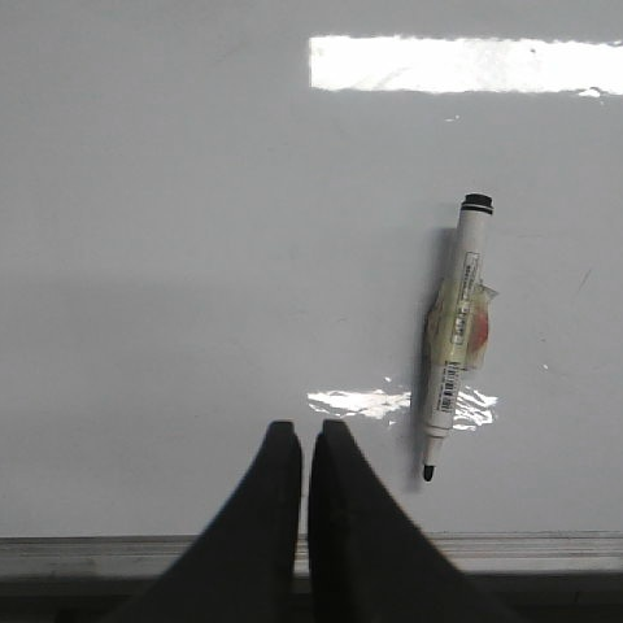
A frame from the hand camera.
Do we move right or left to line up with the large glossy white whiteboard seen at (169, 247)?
Should be left.
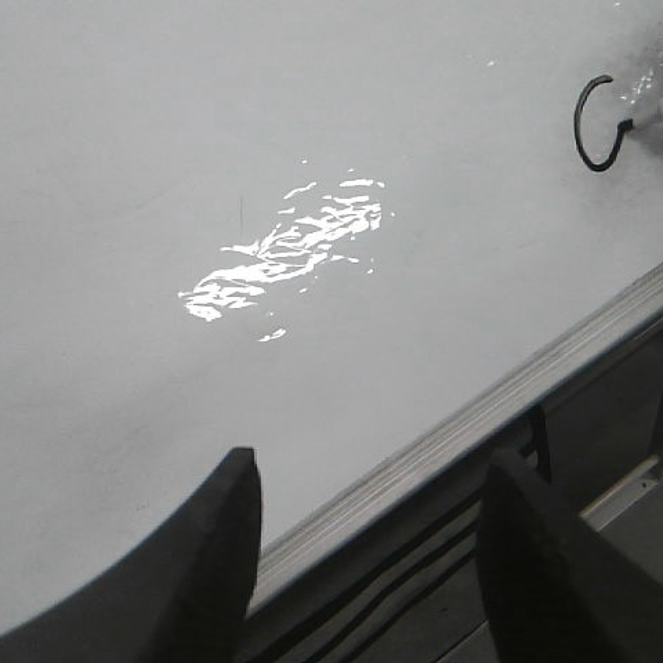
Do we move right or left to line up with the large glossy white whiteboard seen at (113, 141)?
Should be left.
